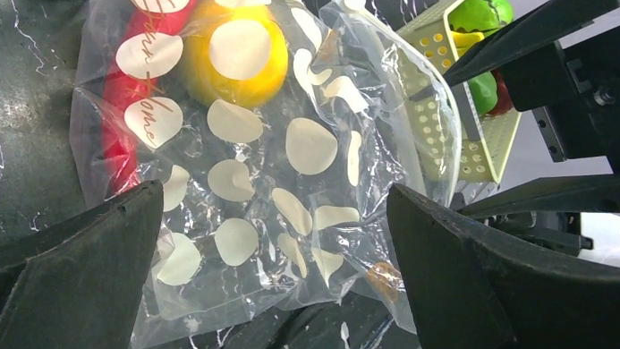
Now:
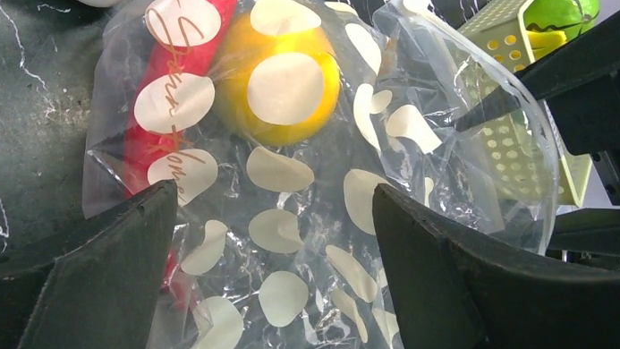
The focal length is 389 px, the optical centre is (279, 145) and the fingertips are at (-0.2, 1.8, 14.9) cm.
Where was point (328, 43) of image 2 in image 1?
[276, 17]
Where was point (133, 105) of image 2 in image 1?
[115, 53]
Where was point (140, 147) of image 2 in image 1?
[119, 90]
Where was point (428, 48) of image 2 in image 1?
[363, 38]
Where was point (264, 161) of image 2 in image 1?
[222, 113]
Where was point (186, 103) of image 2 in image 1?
[159, 54]
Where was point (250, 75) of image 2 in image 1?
[212, 34]
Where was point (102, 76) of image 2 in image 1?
[87, 34]
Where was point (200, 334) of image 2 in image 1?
[163, 257]
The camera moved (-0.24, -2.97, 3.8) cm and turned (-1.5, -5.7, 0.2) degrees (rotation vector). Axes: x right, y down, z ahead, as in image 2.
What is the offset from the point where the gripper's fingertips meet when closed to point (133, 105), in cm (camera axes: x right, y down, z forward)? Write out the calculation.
In image 1: (115, 53)
Lens distortion: small
With the camera's turn undone = (115, 53) rotated by (1.5, 5.7, -0.2) degrees = (158, 46)
Shift in y = 46 − 105 = -59 px
Pixels from centre = 46 − 145 = -99 px
Depth = (focal length × move down − pixels from centre × move ahead) ÷ shift = (389 × (-2.97) − (-99) × 3.8) ÷ (-59) = (-1155.33 − (-376.2)) ÷ (-59) = -779.13 ÷ (-59) = 13.2 cm
Right of the camera = (x − centre x) × depth ÷ focal length = (133 − 279) × 13.2 ÷ 389 = -5.0 cm
Down from the camera = (y − centre y) × depth ÷ focal length = (105 − 145) × 13.2 ÷ 389 = -1.4 cm
Offset = (right, down, depth) − fingertips = (-5.0, -1.4, 13.2) − (-0.2, 1.8, 14.9) = (-4.8, -3.2, -1.7) cm
Would closing now pinch that exact spot? no
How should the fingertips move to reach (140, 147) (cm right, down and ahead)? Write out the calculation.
In image 1: (119, 90)
Lens distortion: small
With the camera's turn undone = (119, 90) rotated by (1.5, 5.7, -0.2) degrees = (162, 82)
Shift in y = 82 − 147 = -65 px
Pixels from centre = 82 − 145 = -63 px
Depth = (focal length × move down − pixels from centre × move ahead) ÷ shift = (389 × (-2.97) − (-63) × 3.8) ÷ (-65) = (-1155.33 − (-239.4)) ÷ (-65) = -915.93 ÷ (-65) = 14.1 cm
Right of the camera = (x − centre x) × depth ÷ focal length = (140 − 279) × 14.1 ÷ 389 = -5.0 cm
Down from the camera = (y − centre y) × depth ÷ focal length = (147 − 145) × 14.1 ÷ 389 = 0.1 cm
Offset = (right, down, depth) − fingertips = (-5.0, 0.1, 14.1) − (-0.2, 1.8, 14.9) = (-4.8, -1.7, -0.8) cm
Would closing now pinch that exact spot? maybe
